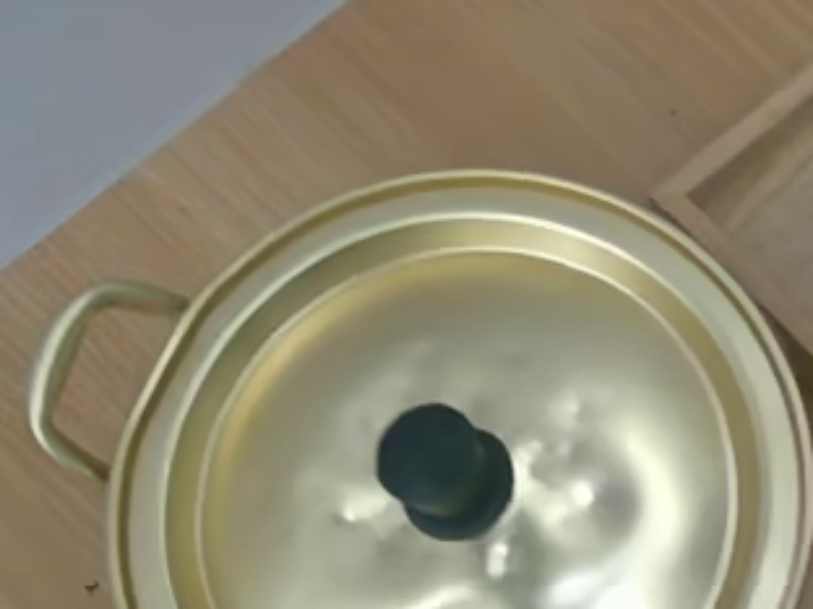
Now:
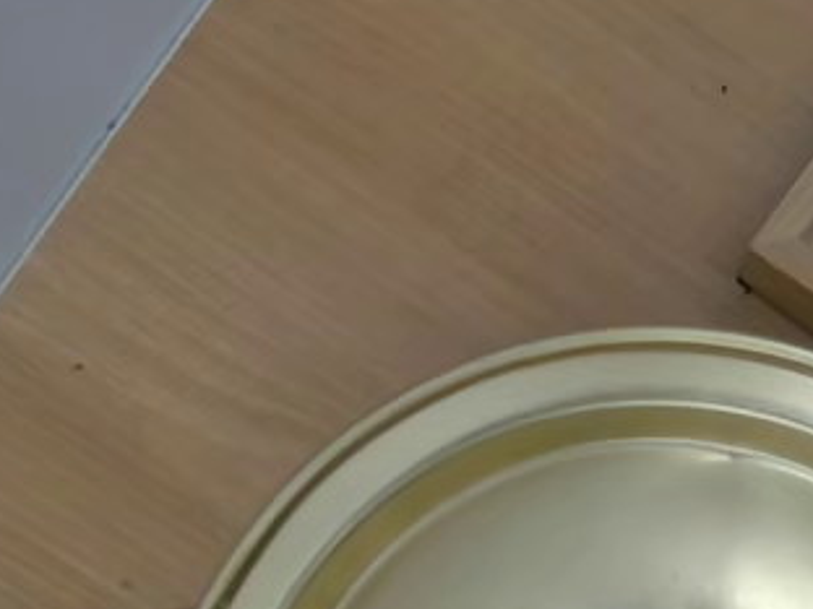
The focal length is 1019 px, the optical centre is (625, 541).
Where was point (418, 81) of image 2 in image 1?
[465, 72]
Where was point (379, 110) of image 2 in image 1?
[434, 85]
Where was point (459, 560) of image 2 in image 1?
[382, 293]
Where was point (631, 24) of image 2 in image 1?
[618, 61]
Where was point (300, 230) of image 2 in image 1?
[360, 150]
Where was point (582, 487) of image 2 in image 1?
[472, 264]
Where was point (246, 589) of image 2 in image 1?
[241, 278]
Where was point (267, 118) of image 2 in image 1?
[359, 77]
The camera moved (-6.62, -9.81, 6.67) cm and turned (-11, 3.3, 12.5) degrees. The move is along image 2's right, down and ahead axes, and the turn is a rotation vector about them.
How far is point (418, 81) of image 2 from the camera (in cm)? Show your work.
Match in image 1: (465, 72)
Lens distortion: small
With the camera's turn undone = (465, 72) rotated by (11, -3.3, -12.5) degrees = (248, -138)
Disparity in y = -138 − 81 = -219 px
Pixels from centre = -138 − 541 = -679 px
Depth = (focal length × move down − pixels from centre × move ahead) ÷ disparity = (1019 × (-9.81) − (-679) × 6.67) ÷ (-219) = (-9996.39 − (-4528.93)) ÷ (-219) = -5467.46 ÷ (-219) = 25.0 cm
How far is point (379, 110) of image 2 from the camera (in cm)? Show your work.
Match in image 1: (434, 85)
Lens distortion: small
With the camera's turn undone = (434, 85) rotated by (11, -3.3, -12.5) degrees = (218, -115)
Disparity in y = -115 − 110 = -225 px
Pixels from centre = -115 − 541 = -656 px
Depth = (focal length × move down − pixels from centre × move ahead) ÷ disparity = (1019 × (-9.81) − (-656) × 6.67) ÷ (-225) = (-9996.39 − (-4375.52)) ÷ (-225) = -5620.87 ÷ (-225) = 25.0 cm
